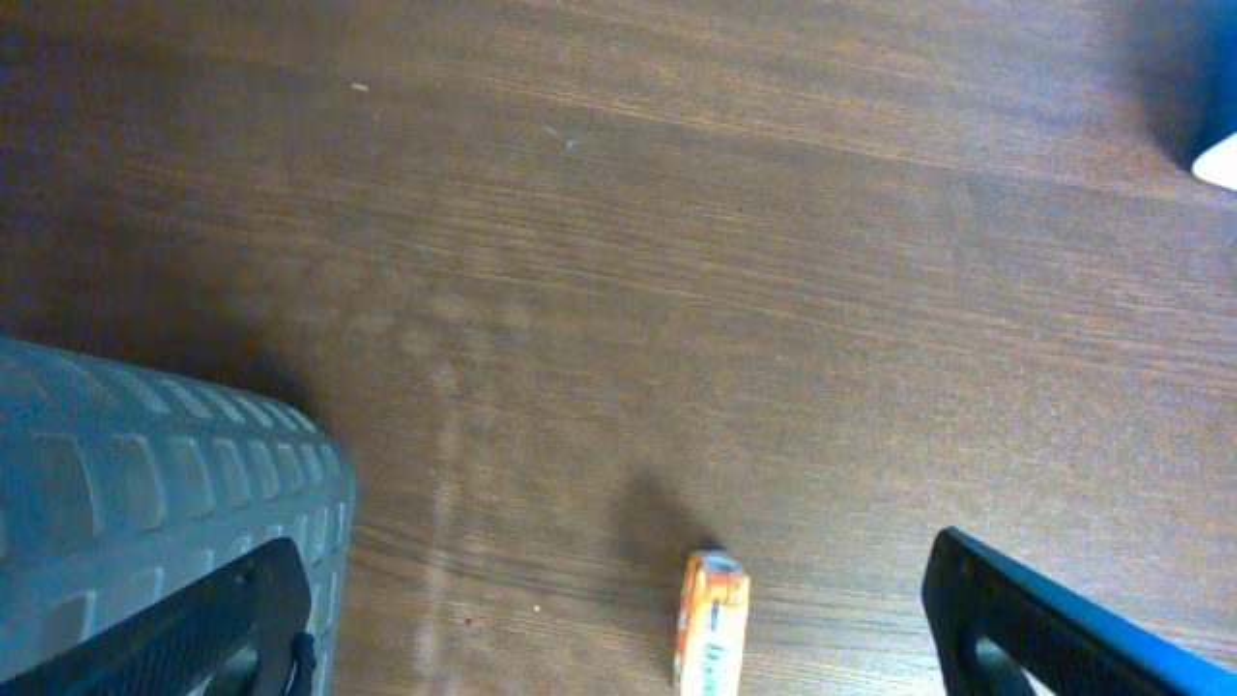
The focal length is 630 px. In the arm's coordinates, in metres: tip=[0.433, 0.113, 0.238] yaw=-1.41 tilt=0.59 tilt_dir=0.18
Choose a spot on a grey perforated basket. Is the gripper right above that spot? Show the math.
Grey perforated basket: at (165, 470)
Spot straight below the gripper: (622, 474)
Gap right in the picture ≈ -0.119 m
Gap up in the picture ≈ 0.010 m
Picture right, in the arm's axes = (cos(yaw), sin(yaw)) = (cos(-1.41), sin(-1.41)) = (0.160, -0.987)
Picture up, in the arm's axes = (-sin(yaw), cos(yaw)) = (0.987, 0.160)
Move = gap right * picture right + gap up * picture up = -0.119 * (0.160, -0.987) + 0.010 * (0.987, 0.160) = (-0.009, 0.119) m
New position = tip + move = (0.433, 0.113) + (-0.009, 0.119) = (0.424, 0.232) m
Distance to move = sqrt((-0.009)^2 + 0.119^2) = 0.119 m
Lined up (within 0.02 m)? 0.119 >= 0.02, so no
